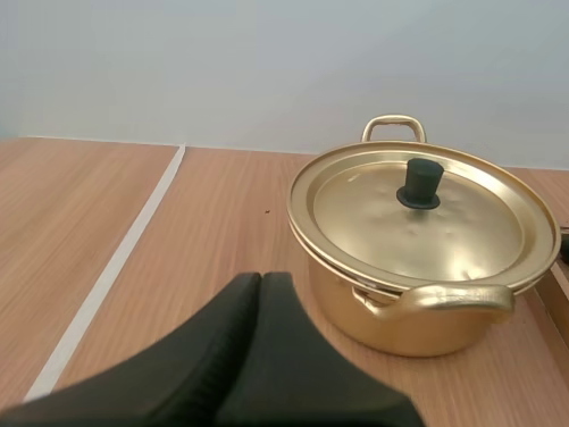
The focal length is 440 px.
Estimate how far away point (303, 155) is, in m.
0.507
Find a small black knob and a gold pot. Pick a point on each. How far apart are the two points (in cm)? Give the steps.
Small black knob: at (424, 174), depth ~ 27.3 cm
Gold pot: at (424, 239), depth ~ 26.0 cm
Offset in the image plane ~ 3.9 cm
Depth offset = 27.3 - 26.0 = 1.3 cm
Total distance = sqrt(offset in the image plane**2 + depth offset**2) = sqrt(3.9**2 + 1.3**2) = 4.1 cm
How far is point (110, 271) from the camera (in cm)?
32.5
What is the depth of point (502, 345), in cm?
28.9
